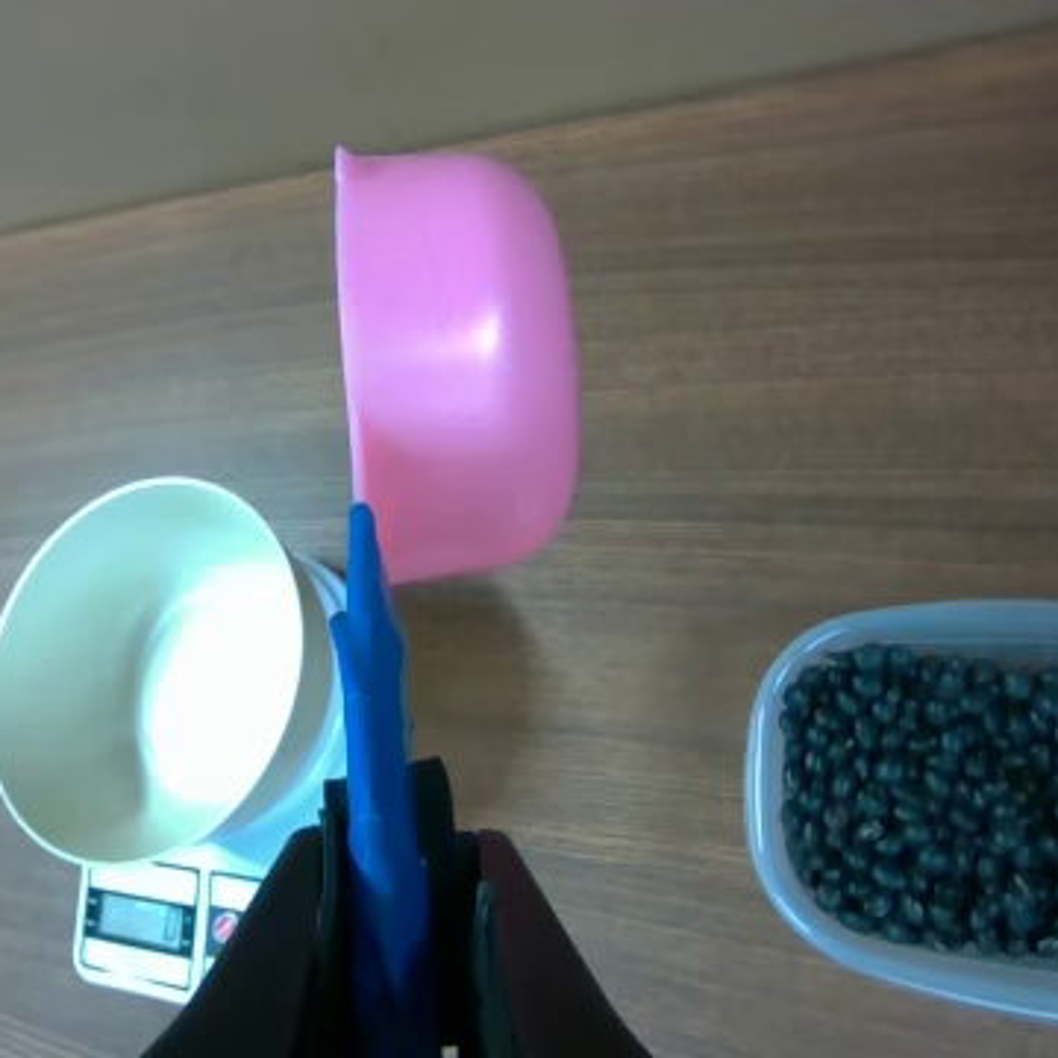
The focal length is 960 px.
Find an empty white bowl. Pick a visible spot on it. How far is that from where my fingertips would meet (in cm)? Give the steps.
Where the fingertips would meet: at (405, 876), depth ≈ 9.5 cm
Empty white bowl: at (157, 706), depth ≈ 47.4 cm
Ahead = object depth − fingertip depth = 47.4 − 9.5 = 37.9 cm
Right of the fingertips ≈ -12.4 cm
Down from the fingertips ≈ 5.5 cm
Total distance = √(ahead² + right² + down²) = √(37.9² + (-12.4)² + 5.5²) = 40.3 cm
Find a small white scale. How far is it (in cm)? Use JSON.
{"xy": [139, 918], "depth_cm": 46.1}
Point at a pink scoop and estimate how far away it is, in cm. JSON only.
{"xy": [462, 365], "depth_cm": 11.7}
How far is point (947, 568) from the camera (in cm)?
38.1
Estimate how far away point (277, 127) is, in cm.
56.9
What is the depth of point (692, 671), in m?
0.410
